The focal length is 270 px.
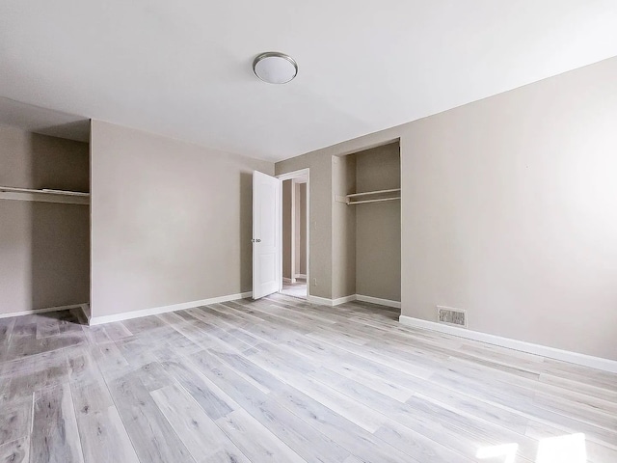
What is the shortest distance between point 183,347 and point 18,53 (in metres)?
2.75

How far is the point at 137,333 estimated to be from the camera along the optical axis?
301 centimetres

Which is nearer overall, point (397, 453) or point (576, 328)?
point (397, 453)

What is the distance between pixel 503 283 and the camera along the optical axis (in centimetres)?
265

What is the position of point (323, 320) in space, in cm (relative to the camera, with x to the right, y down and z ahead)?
(19, 116, 349)

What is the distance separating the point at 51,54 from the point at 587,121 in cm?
437

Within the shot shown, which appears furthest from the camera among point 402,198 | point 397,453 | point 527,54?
point 402,198

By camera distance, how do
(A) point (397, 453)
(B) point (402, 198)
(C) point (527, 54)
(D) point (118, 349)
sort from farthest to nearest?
(B) point (402, 198), (D) point (118, 349), (C) point (527, 54), (A) point (397, 453)

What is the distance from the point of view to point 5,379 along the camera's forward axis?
2041 millimetres

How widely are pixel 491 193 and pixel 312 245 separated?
8.54 feet

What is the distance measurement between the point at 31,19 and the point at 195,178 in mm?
2493

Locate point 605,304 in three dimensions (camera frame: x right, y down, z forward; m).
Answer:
(2.41, 0.59, 2.18)

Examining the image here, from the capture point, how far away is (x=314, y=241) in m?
4.50

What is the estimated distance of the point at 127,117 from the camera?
10.6 feet

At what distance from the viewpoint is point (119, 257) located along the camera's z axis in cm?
346

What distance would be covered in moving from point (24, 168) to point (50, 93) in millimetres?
1855

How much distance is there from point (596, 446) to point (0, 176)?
6.30 meters

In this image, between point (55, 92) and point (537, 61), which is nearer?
point (537, 61)

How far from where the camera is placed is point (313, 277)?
4477mm

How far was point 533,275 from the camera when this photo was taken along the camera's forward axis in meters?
2.50

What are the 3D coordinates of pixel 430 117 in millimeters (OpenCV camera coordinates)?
(1438, -1347, 3168)

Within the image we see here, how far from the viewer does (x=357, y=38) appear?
6.29 feet
